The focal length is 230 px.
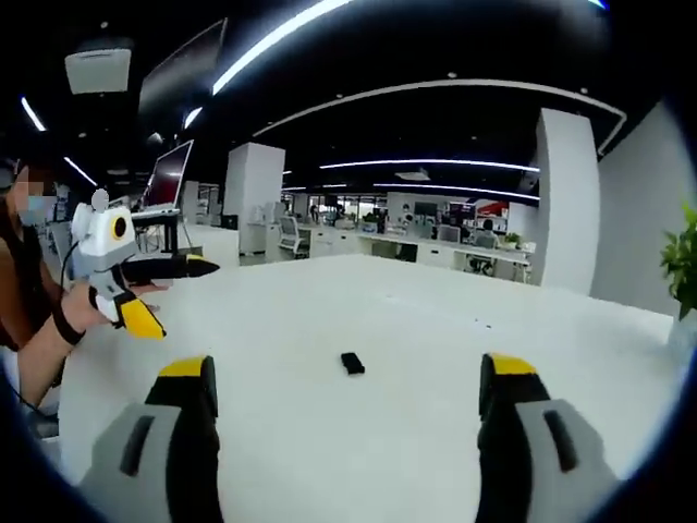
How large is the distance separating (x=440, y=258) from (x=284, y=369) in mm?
2353

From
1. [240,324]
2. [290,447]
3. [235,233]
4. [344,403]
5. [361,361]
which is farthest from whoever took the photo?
[235,233]

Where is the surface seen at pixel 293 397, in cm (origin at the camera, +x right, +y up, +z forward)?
(-5.6, -14.2, 20.4)

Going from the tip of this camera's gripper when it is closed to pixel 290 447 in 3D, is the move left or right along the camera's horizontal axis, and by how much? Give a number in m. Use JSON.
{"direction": "left", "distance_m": 0.059}

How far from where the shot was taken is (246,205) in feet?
14.801

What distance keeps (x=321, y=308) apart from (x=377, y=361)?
0.188 meters

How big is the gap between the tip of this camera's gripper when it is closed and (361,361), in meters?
0.167

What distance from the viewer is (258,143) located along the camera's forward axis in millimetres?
4523

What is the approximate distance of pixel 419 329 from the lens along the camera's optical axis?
1.224 ft

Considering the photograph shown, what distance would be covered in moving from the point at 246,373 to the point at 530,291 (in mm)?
906

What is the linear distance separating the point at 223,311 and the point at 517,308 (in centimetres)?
68.3

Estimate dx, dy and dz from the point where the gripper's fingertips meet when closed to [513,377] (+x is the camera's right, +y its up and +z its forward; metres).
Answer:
(0.061, 0.004, -0.056)

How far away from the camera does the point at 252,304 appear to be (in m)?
0.424

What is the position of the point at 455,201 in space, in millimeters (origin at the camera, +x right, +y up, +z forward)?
(2558, 1412, 4908)

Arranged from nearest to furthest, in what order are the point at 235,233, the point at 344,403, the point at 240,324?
the point at 344,403, the point at 240,324, the point at 235,233

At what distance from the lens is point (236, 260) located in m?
2.067

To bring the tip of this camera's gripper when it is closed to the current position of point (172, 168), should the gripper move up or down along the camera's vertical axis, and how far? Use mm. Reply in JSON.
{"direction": "up", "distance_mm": 390}

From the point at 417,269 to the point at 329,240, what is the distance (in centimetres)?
239.6

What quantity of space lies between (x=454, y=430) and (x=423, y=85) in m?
3.172

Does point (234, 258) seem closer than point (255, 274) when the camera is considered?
No

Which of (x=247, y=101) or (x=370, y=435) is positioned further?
(x=247, y=101)

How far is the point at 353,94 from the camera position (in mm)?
2665

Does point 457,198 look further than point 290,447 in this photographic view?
Yes

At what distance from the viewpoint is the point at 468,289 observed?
653 millimetres

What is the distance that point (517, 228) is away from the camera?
416.2 cm

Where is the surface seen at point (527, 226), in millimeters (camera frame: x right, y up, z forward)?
(4083, 782, 4008)

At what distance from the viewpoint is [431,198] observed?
16.363ft
